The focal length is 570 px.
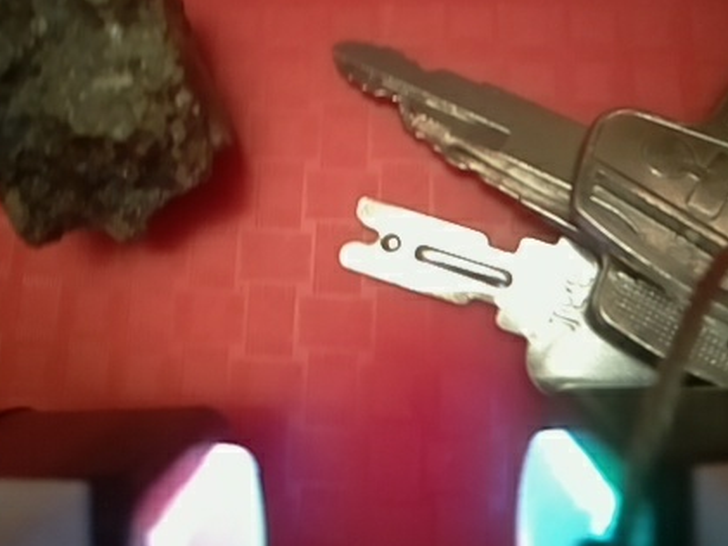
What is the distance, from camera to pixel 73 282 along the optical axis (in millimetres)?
76

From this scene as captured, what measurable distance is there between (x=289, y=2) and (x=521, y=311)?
5.2 centimetres

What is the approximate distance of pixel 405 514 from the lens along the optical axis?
0.068 meters

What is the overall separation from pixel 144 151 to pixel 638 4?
0.066 m

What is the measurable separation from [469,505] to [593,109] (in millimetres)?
51

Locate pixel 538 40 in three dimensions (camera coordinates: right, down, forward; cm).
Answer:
(2.3, -3.1, 7.3)

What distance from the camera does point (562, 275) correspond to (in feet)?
0.222

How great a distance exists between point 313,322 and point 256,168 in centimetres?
2.2

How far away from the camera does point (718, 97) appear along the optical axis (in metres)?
0.070

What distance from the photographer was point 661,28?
0.072m

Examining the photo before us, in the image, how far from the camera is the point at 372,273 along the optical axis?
72 mm

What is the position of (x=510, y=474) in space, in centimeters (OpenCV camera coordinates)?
(1.7, 2.4, 6.8)

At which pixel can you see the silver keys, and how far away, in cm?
(614, 242), 6.5 cm

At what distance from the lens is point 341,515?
0.069 metres

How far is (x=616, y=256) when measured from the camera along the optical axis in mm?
65
